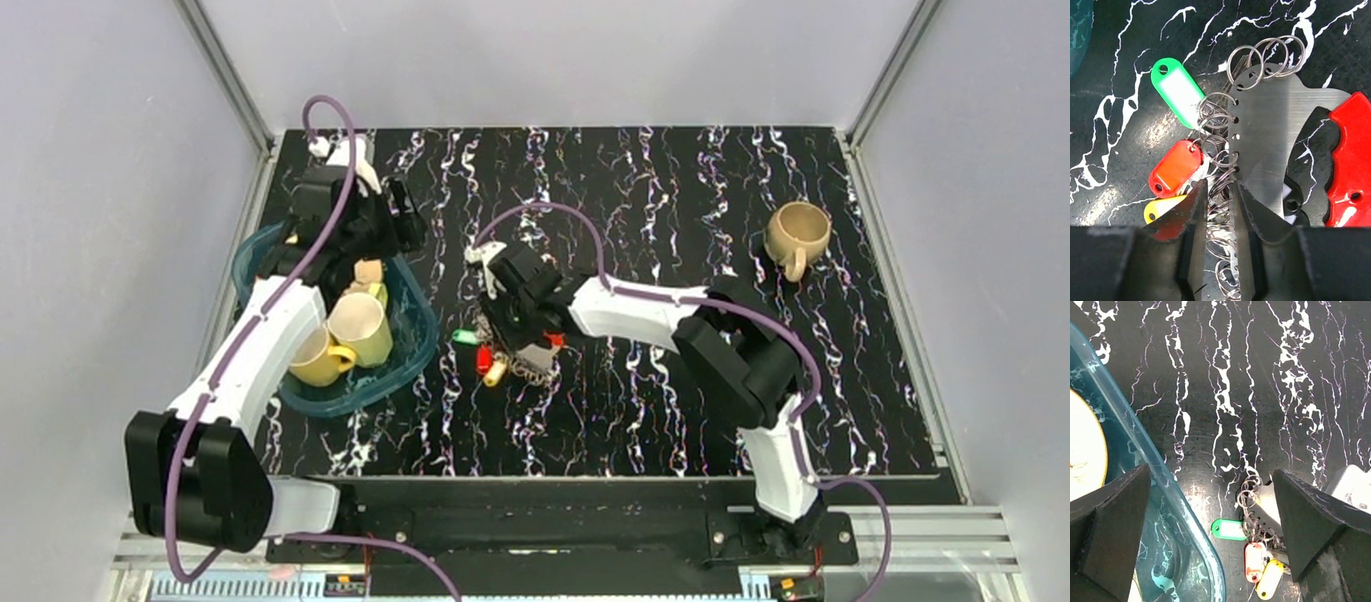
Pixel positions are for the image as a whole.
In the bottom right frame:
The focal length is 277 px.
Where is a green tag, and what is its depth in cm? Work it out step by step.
Location: (1228, 528)
Edges: (1210, 528), (1242, 531)
Span in the image = sqrt((1242 - 1210)^2 + (531 - 528)^2) = 32 px
Real span ≈ 4.2 cm
Distance from the camera = focal length * real span / span in the image = 277 * 4.2 / 32 = 36.4 cm
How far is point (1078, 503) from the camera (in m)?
0.090
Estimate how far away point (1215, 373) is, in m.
0.360
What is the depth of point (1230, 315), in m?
0.377
